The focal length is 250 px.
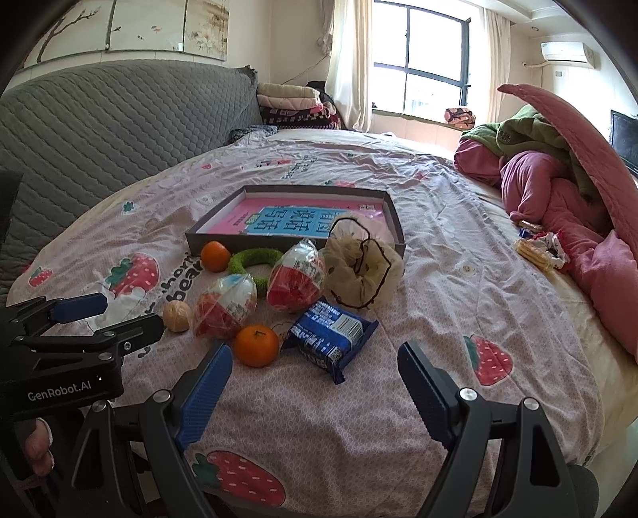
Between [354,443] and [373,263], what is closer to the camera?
[354,443]

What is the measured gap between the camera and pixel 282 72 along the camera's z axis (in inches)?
81.05

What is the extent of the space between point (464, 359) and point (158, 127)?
119.3 centimetres

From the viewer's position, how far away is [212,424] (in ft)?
0.497

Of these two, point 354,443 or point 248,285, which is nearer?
point 354,443

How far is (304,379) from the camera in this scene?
0.608 ft

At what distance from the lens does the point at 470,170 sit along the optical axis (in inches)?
30.49

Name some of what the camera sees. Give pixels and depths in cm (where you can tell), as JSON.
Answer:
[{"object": "walnut", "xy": [176, 315], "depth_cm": 21.4}, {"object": "tray", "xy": [393, 217]}, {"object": "strawberry-print bed", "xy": [382, 418], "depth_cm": 15.5}, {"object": "blue snack pack", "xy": [329, 333], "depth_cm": 19.6}]

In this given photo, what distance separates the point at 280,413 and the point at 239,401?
3.2 centimetres

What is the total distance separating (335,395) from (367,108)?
9.428 ft

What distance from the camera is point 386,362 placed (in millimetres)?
196

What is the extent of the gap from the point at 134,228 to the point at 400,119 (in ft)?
9.716

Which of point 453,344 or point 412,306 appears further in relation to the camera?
point 412,306

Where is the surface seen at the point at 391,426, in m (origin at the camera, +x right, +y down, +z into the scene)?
(0.055, 0.109, 0.150)

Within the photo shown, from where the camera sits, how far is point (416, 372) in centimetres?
8.8

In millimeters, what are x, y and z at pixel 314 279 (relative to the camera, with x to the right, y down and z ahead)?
(-3, 1, 222)

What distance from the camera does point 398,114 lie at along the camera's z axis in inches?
90.67

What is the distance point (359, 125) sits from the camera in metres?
2.281
